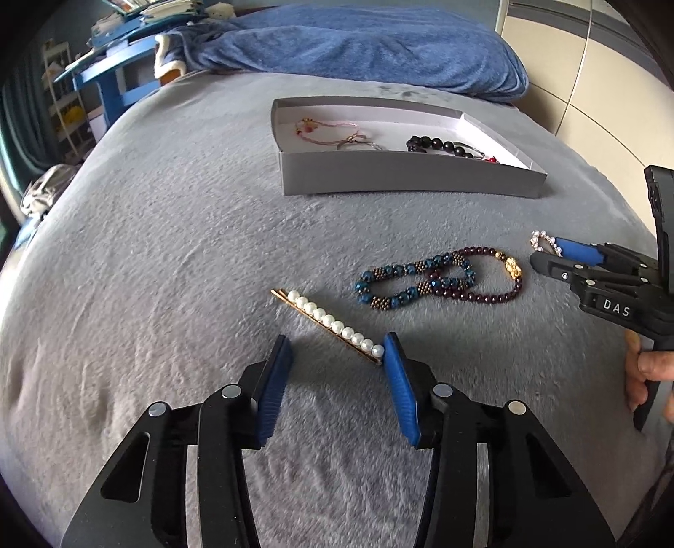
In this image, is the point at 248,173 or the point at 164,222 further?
the point at 248,173

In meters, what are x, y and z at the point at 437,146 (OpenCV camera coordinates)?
(0.118, -0.155, 0.261)

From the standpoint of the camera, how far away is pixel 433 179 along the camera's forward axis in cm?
19.2

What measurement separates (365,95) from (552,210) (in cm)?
38.9

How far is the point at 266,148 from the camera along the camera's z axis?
0.239 metres

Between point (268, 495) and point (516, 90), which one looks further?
point (516, 90)

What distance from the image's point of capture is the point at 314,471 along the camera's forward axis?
8.3cm

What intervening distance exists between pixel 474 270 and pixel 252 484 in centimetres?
17.1

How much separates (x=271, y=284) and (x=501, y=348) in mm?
133

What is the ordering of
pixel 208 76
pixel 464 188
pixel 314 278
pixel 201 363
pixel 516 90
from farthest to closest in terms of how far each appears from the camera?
pixel 516 90 → pixel 208 76 → pixel 464 188 → pixel 314 278 → pixel 201 363

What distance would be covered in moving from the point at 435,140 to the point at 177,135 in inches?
13.39

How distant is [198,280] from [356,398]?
0.348ft

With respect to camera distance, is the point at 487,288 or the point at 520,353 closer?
the point at 520,353

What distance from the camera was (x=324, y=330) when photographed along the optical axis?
4.86 inches

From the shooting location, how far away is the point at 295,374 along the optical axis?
10.9cm

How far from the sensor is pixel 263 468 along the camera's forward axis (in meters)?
0.081

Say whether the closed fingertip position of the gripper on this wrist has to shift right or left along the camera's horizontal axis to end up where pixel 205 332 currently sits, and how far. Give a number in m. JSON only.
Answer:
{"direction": "left", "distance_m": 0.065}

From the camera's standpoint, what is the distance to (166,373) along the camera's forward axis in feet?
0.328

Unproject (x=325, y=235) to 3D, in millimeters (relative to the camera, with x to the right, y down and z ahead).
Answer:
(-7, -28, 163)

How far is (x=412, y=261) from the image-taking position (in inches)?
6.11

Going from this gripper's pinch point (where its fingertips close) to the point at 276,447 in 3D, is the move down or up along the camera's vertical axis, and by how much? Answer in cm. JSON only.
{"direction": "down", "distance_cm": 3.4}

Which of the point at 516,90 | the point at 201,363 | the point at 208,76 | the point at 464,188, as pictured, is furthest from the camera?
the point at 516,90

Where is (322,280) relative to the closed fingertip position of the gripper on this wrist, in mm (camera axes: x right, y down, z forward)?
(-8, -34, 11)

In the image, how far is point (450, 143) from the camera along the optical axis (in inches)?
10.04

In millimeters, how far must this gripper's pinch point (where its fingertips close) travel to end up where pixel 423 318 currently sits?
48

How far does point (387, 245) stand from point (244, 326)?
0.325 feet

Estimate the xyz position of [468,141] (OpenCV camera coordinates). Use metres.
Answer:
(0.196, -0.204, 0.311)
